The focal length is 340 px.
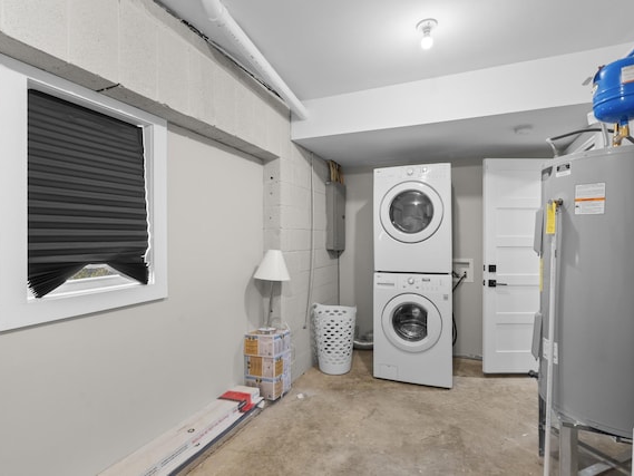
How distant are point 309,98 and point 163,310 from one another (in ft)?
6.53

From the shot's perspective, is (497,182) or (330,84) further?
(497,182)

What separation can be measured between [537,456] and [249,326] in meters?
2.02

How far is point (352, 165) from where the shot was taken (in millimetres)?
3940

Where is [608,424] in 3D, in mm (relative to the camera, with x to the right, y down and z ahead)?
(1188, 757, 1342)

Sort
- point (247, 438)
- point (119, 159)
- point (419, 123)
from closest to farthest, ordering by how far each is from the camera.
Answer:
point (119, 159) → point (247, 438) → point (419, 123)

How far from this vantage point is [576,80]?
82.6 inches

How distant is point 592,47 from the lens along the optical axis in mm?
2039

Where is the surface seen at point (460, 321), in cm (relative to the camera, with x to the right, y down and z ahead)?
(153, 89, 355)

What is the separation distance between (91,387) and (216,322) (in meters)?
0.85

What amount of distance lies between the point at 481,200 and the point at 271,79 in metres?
2.50

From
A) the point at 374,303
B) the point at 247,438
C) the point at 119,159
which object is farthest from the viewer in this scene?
the point at 374,303

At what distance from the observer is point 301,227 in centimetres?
311

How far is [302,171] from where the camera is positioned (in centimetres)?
315

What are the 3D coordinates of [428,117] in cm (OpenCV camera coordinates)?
(82, -89, 246)

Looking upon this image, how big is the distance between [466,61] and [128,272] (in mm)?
2441

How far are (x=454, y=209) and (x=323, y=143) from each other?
162 cm

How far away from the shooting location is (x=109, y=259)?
5.46 ft

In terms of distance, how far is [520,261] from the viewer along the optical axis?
304 centimetres

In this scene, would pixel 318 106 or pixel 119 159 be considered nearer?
pixel 119 159

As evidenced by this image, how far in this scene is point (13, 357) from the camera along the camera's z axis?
1286 mm

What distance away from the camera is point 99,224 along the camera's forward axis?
5.30 feet

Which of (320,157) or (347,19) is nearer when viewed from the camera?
(347,19)
